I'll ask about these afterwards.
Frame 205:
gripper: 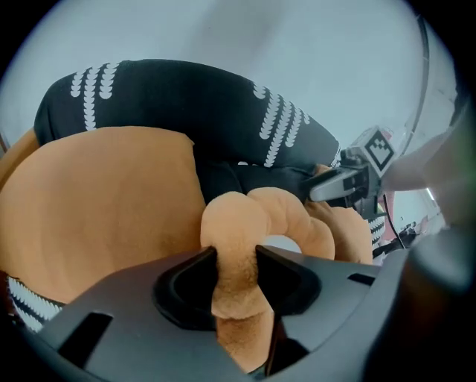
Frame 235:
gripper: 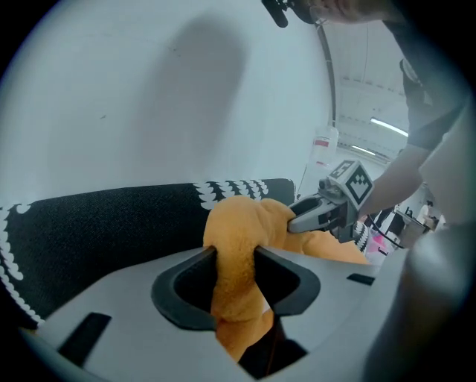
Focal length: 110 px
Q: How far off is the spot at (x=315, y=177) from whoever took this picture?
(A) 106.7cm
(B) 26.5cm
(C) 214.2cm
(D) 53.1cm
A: A
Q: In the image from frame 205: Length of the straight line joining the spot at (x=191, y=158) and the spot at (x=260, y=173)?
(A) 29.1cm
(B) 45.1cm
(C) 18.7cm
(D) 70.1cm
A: A
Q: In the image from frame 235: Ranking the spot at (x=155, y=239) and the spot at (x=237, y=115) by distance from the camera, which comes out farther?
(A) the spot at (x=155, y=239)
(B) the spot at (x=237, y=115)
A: B
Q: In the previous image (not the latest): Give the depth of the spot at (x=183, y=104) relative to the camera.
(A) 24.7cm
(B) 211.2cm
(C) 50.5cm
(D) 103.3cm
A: A
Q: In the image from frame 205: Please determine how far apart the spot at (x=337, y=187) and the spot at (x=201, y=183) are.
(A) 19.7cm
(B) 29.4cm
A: B
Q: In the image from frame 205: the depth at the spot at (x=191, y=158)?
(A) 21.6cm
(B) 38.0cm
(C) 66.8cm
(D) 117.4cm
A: A
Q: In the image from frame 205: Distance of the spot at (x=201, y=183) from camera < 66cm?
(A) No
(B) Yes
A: B
